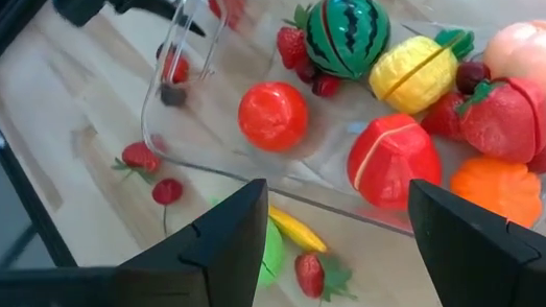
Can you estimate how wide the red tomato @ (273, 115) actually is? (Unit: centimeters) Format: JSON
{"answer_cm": 5.3}
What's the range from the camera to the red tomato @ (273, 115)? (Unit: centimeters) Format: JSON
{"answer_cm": 24.9}
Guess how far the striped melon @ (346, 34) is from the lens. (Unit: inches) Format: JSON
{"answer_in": 9.3}
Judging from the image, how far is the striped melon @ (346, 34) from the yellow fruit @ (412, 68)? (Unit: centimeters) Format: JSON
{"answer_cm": 5.2}
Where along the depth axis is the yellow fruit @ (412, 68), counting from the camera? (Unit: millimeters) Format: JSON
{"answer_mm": 223}
